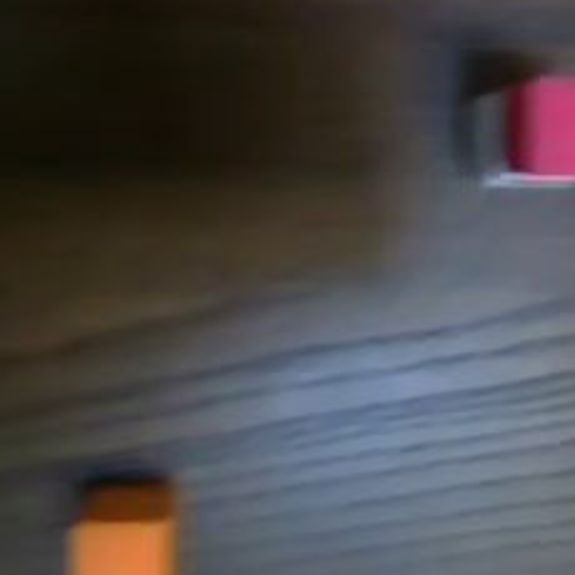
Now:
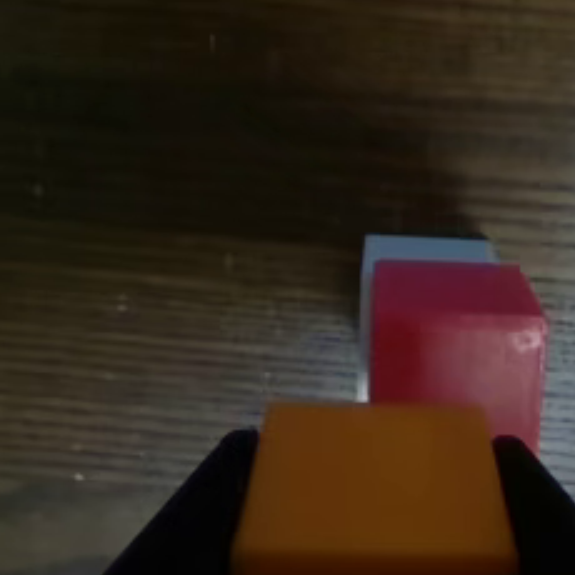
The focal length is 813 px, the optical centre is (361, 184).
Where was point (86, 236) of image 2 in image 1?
[279, 107]
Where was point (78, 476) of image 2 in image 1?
[270, 286]
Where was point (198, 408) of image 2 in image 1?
[357, 229]
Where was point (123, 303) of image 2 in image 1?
[305, 155]
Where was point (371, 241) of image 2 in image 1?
[475, 99]
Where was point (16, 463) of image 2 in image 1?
[224, 280]
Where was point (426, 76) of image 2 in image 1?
out of view
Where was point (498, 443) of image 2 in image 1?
on the gripper
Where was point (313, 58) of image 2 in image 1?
out of view
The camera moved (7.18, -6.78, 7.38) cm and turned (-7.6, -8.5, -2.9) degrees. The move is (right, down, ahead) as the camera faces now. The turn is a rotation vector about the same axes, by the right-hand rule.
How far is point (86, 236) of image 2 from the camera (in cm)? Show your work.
In image 1: (279, 107)
Lens distortion: small
Without the rotation = (279, 107) rotated by (7.6, 8.5, 2.9) degrees = (406, -5)
Parallax in x = 406 - 86 = 320 px
Pixels from centre = 406 - 361 = 45 px
Depth = (focal length * move right - pixels from centre * move ahead) / parallax = (813 * 7.18 - 45 * 7.38) / 320 = (5837.34 - 332.1) / 320 = 5505.24 / 320 = 17.2 cm
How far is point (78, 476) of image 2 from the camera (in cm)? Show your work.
In image 1: (270, 286)
Lens distortion: small
Without the rotation = (270, 286) rotated by (7.6, 8.5, 2.9) degrees = (389, 176)
Parallax in x = 389 - 78 = 311 px
Pixels from centre = 389 - 361 = 28 px
Depth = (focal length * move right - pixels from centre * move ahead) / parallax = (813 * 7.18 - 28 * 7.38) / 311 = (5837.34 - 206.64) / 311 = 5630.7 / 311 = 18.1 cm
